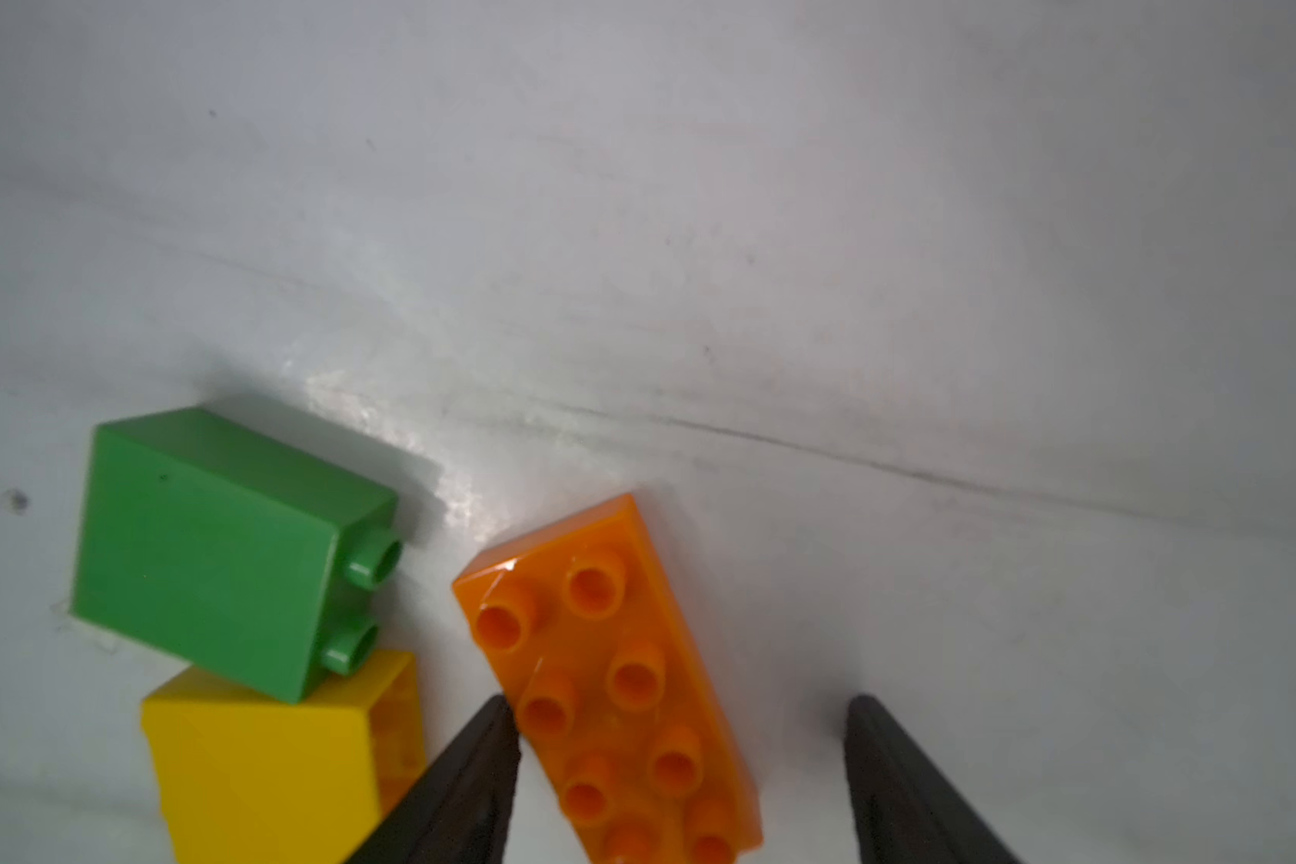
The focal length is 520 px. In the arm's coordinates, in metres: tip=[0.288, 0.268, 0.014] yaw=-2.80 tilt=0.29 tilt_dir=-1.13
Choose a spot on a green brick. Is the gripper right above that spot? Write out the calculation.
Green brick: at (224, 550)
Going straight down, the gripper lands at: (683, 736)
Error right in the image ≈ -0.070 m
Error up in the image ≈ 0.036 m
Image right, in the arm's axes = (cos(yaw), sin(yaw)) = (cos(-2.80), sin(-2.80)) = (-0.942, -0.335)
Image up, in the arm's axes = (-sin(yaw), cos(yaw)) = (0.335, -0.942)
Move = error right × image right + error up × image up = -0.070 × (-0.942, -0.335) + 0.036 × (0.335, -0.942) = (0.078, -0.010) m
New position = tip + move = (0.288, 0.268) + (0.078, -0.010) = (0.366, 0.258) m
Distance to move = √(0.078² + (-0.010)²) = 0.079 m
Lined up (within 0.02 m)? 0.079 ≥ 0.02, so no
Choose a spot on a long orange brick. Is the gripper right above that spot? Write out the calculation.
Long orange brick: at (605, 694)
Going straight down, the gripper lands at: (683, 736)
Error right in the image ≈ -0.012 m
Error up in the image ≈ 0.013 m
Image right, in the arm's axes = (cos(yaw), sin(yaw)) = (cos(-2.80), sin(-2.80)) = (-0.942, -0.335)
Image up, in the arm's axes = (-sin(yaw), cos(yaw)) = (0.335, -0.942)
Move = error right × image right + error up × image up = -0.012 × (-0.942, -0.335) + 0.013 × (0.335, -0.942) = (0.016, -0.008) m
New position = tip + move = (0.288, 0.268) + (0.016, -0.008) = (0.304, 0.260) m
Distance to move = √(0.016² + (-0.008)²) = 0.018 m
Lined up (within 0.02 m)? 0.018 < 0.02, so yes
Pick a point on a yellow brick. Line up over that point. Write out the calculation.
Yellow brick: at (271, 766)
Going straight down, the gripper lands at: (683, 736)
Error right in the image ≈ -0.069 m
Error up in the image ≈ 0.000 m
Image right, in the arm's axes = (cos(yaw), sin(yaw)) = (cos(-2.80), sin(-2.80)) = (-0.942, -0.335)
Image up, in the arm's axes = (-sin(yaw), cos(yaw)) = (0.335, -0.942)
Move = error right × image right + error up × image up = -0.069 × (-0.942, -0.335) + 0.000 × (0.335, -0.942) = (0.065, 0.023) m
New position = tip + move = (0.288, 0.268) + (0.065, 0.023) = (0.353, 0.291) m
Distance to move = √(0.065² + 0.023²) = 0.069 m
Lined up already (within 0.02 m)? 0.069 ≥ 0.02, so no
